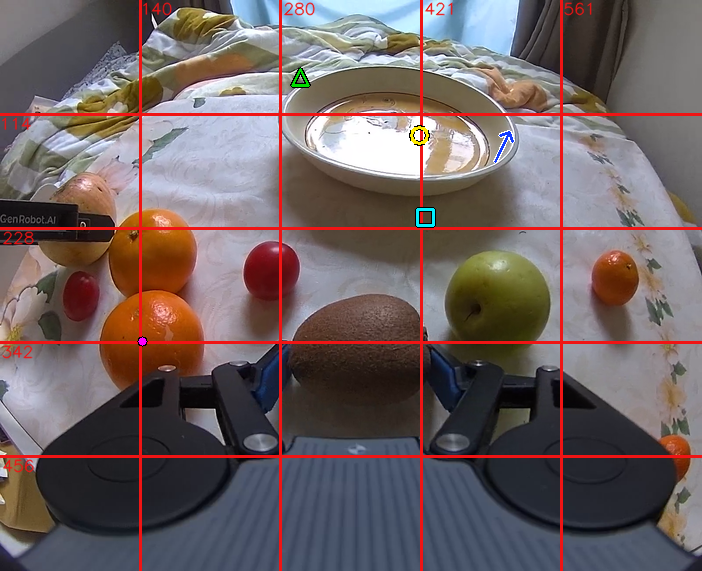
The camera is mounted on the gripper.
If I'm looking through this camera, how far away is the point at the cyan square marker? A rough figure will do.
Roughly 0.22 meters
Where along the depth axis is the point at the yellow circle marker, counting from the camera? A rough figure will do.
Roughly 0.27 meters
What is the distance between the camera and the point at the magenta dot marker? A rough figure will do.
Roughly 0.12 meters
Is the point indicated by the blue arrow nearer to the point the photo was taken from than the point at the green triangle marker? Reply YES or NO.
YES
